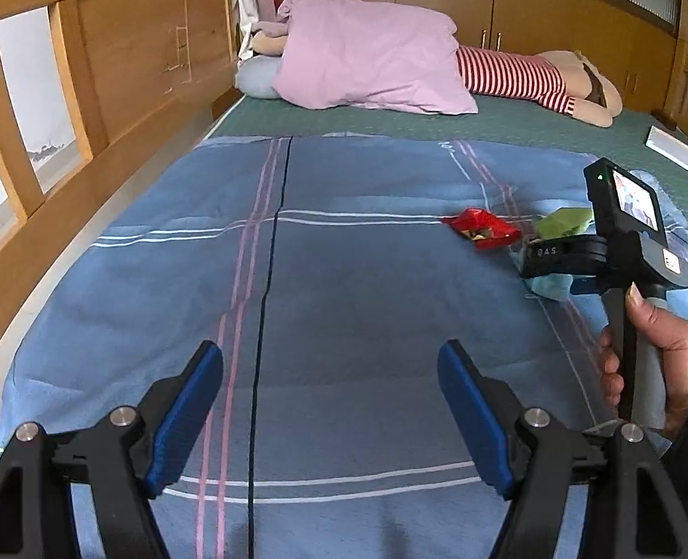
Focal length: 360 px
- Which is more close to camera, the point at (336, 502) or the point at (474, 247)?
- The point at (336, 502).
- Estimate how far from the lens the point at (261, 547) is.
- About 18.5 cm.
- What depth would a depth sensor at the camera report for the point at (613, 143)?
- About 73.2 cm.
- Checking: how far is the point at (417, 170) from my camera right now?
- About 53.9 cm.
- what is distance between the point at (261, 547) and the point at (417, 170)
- About 52.5 cm.
